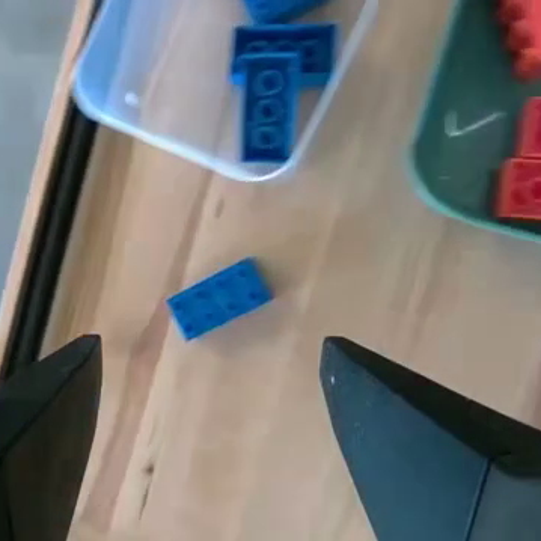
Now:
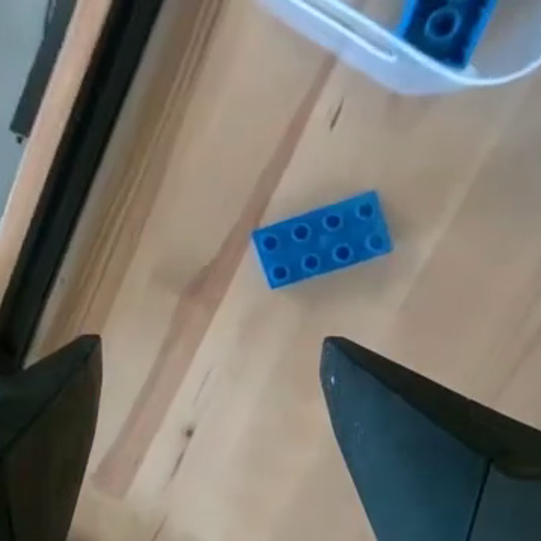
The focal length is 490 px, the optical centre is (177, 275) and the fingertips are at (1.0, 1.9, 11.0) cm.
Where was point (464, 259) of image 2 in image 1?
[333, 301]
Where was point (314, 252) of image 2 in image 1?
[211, 309]
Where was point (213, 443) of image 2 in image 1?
[170, 477]
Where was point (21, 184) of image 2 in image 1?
[13, 273]
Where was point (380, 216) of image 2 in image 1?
[256, 275]
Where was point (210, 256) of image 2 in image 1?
[145, 324]
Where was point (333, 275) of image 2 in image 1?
[228, 325]
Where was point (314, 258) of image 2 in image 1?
[212, 314]
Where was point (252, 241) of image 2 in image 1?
[168, 307]
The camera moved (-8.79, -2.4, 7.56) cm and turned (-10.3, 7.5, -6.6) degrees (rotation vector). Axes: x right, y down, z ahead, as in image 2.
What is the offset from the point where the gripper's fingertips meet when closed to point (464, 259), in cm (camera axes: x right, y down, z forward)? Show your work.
In image 1: (333, 301)
Lens distortion: small
Corrected for the turn = (333, 301) rotated by (10.3, -7.5, 6.6) degrees = (266, 227)
Disparity in x = 266 - 464 = -198 px
Pixels from centre = 266 - 177 = 89 px
Depth = (focal length * move right - pixels from centre * move ahead) / disparity = (490 * (-8.79) - 89 * 7.56) / (-198) = (-4307.1 - 672.84) / (-198) = -4979.94 / (-198) = 25.2 cm
Right of the camera ≈ 15.0 cm
Down from the camera ≈ -0.8 cm
From the fingertips = (right, down, depth) - fingertips = (15.0, -0.8, 25.2) - (1.0, 1.9, 11.0) = (14.0, -2.7, 14.2) cm
If I closed now, would that point be between the fingertips? no
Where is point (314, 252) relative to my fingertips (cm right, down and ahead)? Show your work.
In image 1: (211, 309)
Lens distortion: small
Corrected for the turn = (211, 309) rotated by (10.3, -7.5, 6.6) degrees = (148, 221)
Disparity in x = 148 - 314 = -166 px
Pixels from centre = 148 - 177 = -29 px
Depth = (focal length * move right - pixels from centre * move ahead) / disparity = (490 * (-8.79) - (-29) * 7.56) / (-166) = (-4307.1 - (-219.24)) / (-166) = -4087.86 / (-166) = 24.6 cm
Right of the camera = (x - centre x) * depth / focal length = (314 - 177) * 24.6 / 490 = 6.9 cm
Down from the camera = (y - centre y) * depth / focal length = (252 - 275) * 24.6 / 490 = -1.2 cm
From the fingertips = (right, down, depth) - fingertips = (6.9, -1.2, 24.6) - (1.0, 1.9, 11.0) = (5.9, -3.1, 13.6) cm
If I closed now, would that point be between the fingertips? no
